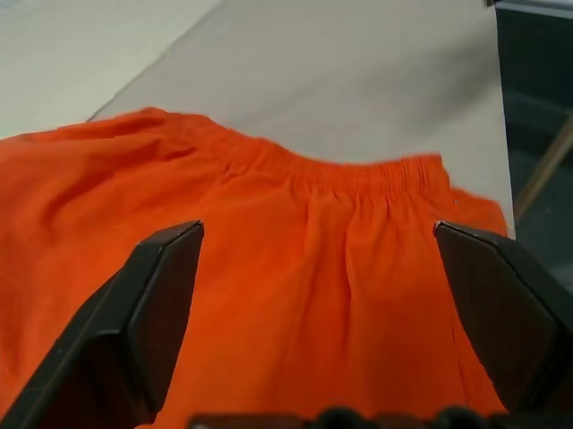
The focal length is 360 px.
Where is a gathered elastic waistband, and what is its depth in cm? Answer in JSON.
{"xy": [243, 152], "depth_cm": 26.3}
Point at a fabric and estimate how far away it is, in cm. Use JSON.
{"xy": [323, 308], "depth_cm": 19.4}
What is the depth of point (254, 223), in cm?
22.8
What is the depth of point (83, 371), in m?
0.057
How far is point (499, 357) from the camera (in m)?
0.075
